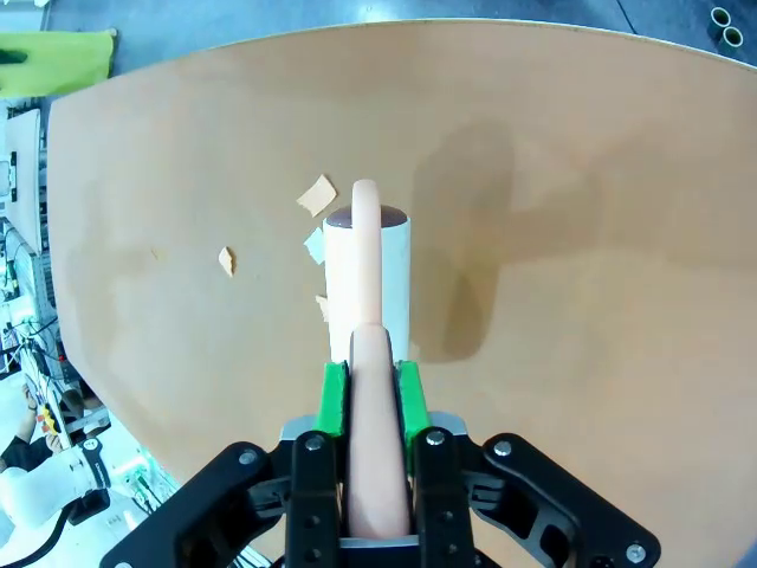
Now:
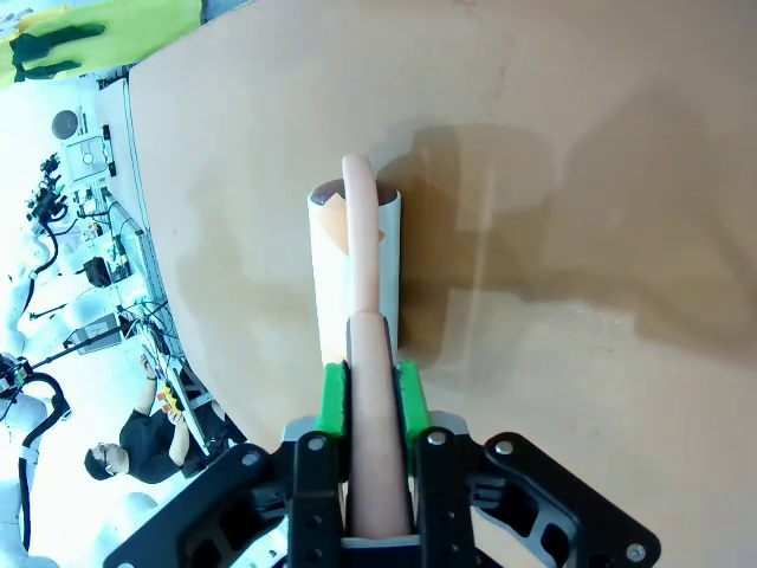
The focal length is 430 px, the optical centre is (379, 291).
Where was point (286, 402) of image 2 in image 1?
[135, 342]
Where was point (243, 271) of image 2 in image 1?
[115, 246]
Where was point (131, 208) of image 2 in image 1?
[28, 232]
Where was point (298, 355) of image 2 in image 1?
[143, 296]
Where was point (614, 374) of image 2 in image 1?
[266, 241]
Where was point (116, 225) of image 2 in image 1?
[11, 250]
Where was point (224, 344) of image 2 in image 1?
[97, 315]
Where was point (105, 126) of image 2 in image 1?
[14, 152]
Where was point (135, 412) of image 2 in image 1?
[16, 438]
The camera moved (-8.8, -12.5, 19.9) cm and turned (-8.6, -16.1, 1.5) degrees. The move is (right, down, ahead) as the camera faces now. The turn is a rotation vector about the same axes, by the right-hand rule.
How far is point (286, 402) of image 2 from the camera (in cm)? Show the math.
Match in image 1: (135, 342)
Lens distortion: too large to triangulate
Depth ≈ 43.1 cm
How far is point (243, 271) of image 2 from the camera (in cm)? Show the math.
Match in image 1: (115, 246)
Lens distortion: too large to triangulate
Depth ≈ 40.5 cm
